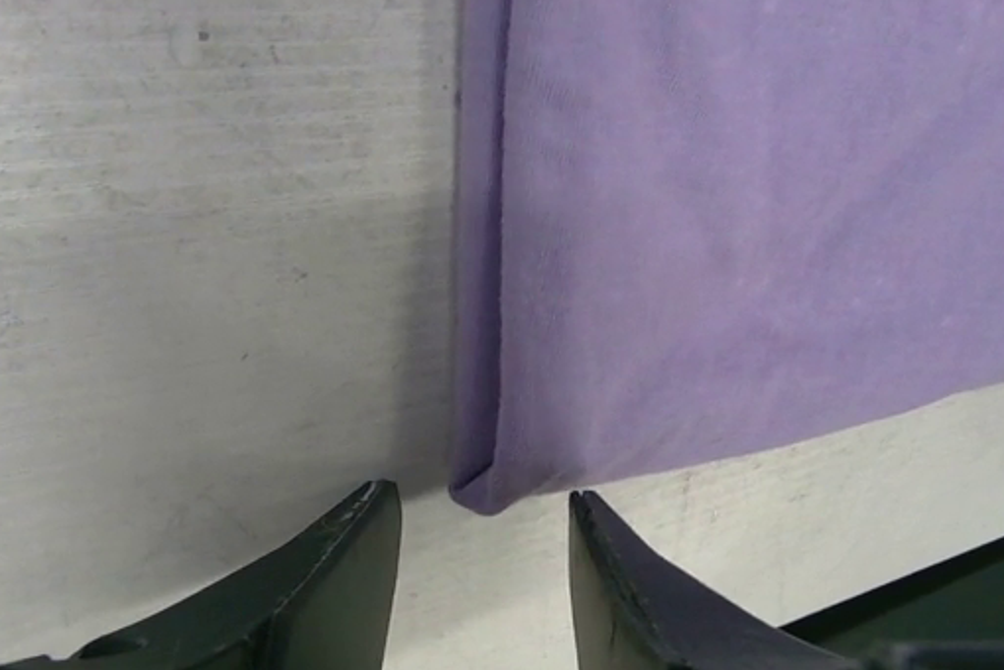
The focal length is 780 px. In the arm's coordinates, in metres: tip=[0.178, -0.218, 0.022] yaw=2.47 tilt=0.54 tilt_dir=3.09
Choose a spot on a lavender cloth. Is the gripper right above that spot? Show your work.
Lavender cloth: pixel (796, 184)
Going straight down, the gripper lands at: (471, 492)
Offset right in the picture ≈ 0.070 m
Offset up in the picture ≈ 0.052 m
Picture right, in the arm's axes = (cos(yaw), sin(yaw)) = (cos(2.47), sin(2.47)) = (-0.783, 0.622)
Picture up, in the arm's axes = (-sin(yaw), cos(yaw)) = (-0.622, -0.783)
Move = offset right * picture right + offset up * picture up = 0.070 * (-0.783, 0.622) + 0.052 * (-0.622, -0.783) = (-0.087, 0.003) m
New position = tip + move = (0.178, -0.218) + (-0.087, 0.003) = (0.091, -0.215) m
Distance to move = sqrt((-0.087)^2 + 0.003^2) = 0.087 m
Lined up (within 0.02 m)? 0.087 >= 0.02, so no
